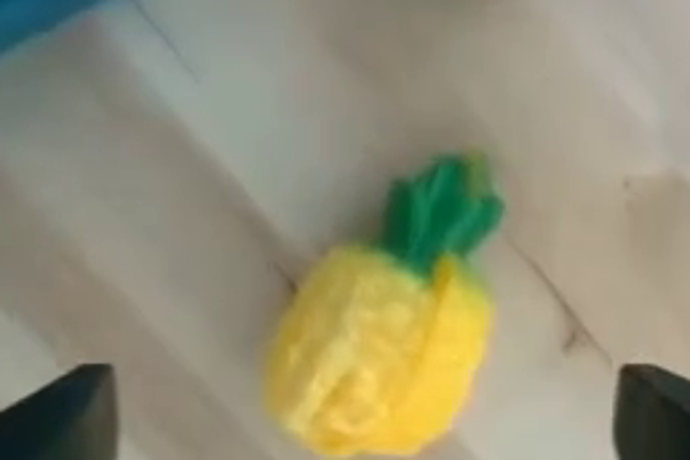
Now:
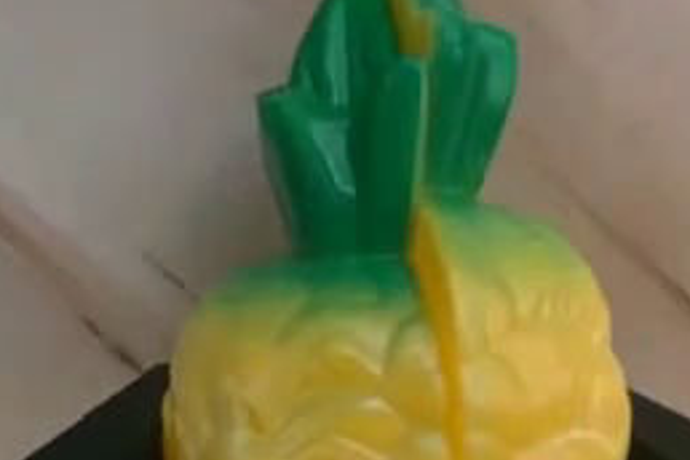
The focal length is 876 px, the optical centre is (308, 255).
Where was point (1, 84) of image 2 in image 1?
[261, 154]
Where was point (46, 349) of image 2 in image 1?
[255, 282]
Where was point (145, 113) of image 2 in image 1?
[325, 177]
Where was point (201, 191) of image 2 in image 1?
[345, 216]
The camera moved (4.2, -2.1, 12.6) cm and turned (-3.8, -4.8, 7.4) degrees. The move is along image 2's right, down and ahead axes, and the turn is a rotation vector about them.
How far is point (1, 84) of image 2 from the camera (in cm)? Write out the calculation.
In image 1: (261, 154)
Lens distortion: small
Corrected for the turn = (261, 154) rotated by (3.8, 4.8, -7.4) degrees = (318, 97)
Shift in x = 318 - 1 = 317 px
Pixels from centre = 318 - 308 = 10 px
Depth = (focal length × move right - pixels from centre × move ahead) / shift = (876 × 4.2 - 10 × 12.6) / 317 = (3679.2 - 126) / 317 = 3553.2 / 317 = 11.2 cm
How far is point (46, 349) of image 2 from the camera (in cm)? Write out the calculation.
In image 1: (255, 282)
Lens distortion: small
Corrected for the turn = (255, 282) rotated by (3.8, 4.8, -7.4) degrees = (328, 226)
Shift in x = 328 - 46 = 282 px
Pixels from centre = 328 - 308 = 20 px
Depth = (focal length × move right - pixels from centre × move ahead) / shift = (876 × 4.2 - 20 × 12.6) / 282 = (3679.2 - 252) / 282 = 3427.2 / 282 = 12.2 cm
